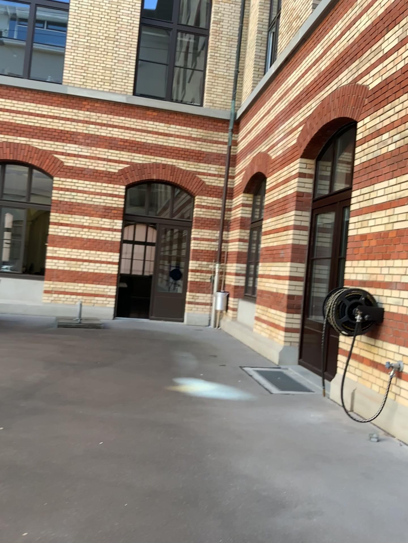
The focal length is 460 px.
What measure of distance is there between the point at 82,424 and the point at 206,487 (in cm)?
138

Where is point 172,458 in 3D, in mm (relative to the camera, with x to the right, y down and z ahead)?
(-230, 1323, 3195)

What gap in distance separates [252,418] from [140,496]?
1739mm

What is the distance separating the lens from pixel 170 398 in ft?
15.1

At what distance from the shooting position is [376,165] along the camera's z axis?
4.63 metres

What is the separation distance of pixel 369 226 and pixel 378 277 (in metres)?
0.54

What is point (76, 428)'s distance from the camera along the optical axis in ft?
11.9

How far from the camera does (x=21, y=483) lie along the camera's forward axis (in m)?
2.72

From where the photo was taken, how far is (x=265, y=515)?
2.55 metres

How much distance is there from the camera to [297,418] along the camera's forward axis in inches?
167

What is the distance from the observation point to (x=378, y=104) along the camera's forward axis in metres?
4.73

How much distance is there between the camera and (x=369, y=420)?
4.23m

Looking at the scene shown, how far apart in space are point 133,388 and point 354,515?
2790 millimetres

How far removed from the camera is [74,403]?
4246 mm

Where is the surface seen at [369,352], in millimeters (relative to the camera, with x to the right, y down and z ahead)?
(1641, 819, 4531)

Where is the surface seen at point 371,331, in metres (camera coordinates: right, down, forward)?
(1.66, 0.61, 4.53)

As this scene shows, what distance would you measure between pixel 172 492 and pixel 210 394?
7.08 feet
